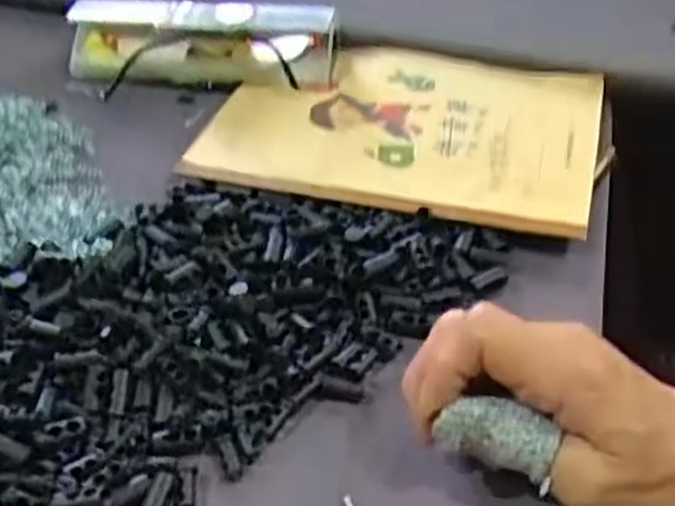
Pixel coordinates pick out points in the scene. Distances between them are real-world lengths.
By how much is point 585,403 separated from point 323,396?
10.9 centimetres

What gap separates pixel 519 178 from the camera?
0.443 m

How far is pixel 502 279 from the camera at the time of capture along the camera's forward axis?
0.400 m

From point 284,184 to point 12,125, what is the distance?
151 mm

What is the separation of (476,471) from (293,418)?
0.241ft

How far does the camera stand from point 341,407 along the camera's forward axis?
1.158ft

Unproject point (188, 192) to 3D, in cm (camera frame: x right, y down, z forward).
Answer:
(-7.3, -3.1, 44.7)

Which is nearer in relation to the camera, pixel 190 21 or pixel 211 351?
pixel 211 351

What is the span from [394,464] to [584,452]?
0.244 feet

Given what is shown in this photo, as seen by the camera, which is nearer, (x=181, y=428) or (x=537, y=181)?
(x=181, y=428)

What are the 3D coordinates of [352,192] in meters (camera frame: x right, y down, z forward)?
(0.008, -0.030, 0.437)

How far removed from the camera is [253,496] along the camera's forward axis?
0.327 metres

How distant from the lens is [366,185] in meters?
0.441

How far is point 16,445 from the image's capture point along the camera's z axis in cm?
32.9

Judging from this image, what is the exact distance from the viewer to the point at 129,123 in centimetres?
50.7

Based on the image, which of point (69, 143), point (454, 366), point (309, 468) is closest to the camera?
point (454, 366)

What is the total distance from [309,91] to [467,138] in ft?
0.325

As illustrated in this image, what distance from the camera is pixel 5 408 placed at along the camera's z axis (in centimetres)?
33.8

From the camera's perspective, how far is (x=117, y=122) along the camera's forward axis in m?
0.507

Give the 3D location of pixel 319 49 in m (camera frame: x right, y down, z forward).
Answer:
(-0.010, -0.120, 0.517)

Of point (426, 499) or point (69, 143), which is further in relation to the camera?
point (69, 143)

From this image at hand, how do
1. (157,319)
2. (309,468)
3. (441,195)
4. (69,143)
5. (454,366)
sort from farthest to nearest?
(69,143), (441,195), (157,319), (309,468), (454,366)

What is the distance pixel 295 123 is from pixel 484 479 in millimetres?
231
